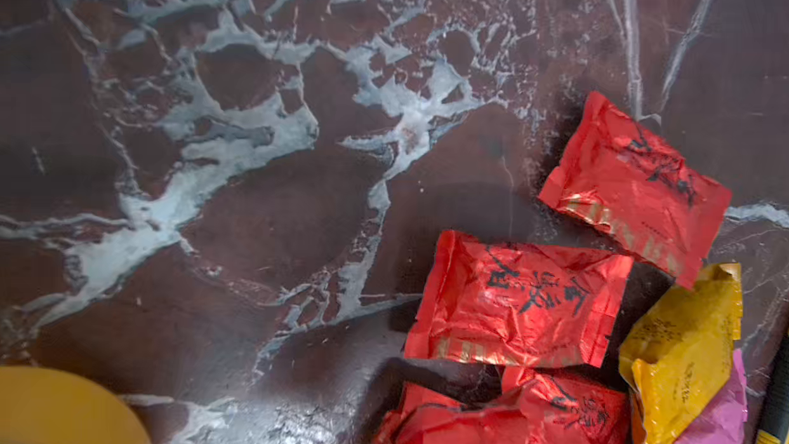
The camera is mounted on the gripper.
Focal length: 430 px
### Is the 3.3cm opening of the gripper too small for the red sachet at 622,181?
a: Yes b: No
a

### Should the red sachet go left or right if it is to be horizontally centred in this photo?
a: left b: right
a

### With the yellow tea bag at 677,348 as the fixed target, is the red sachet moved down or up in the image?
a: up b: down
b

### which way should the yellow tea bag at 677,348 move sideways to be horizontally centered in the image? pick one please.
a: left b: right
a

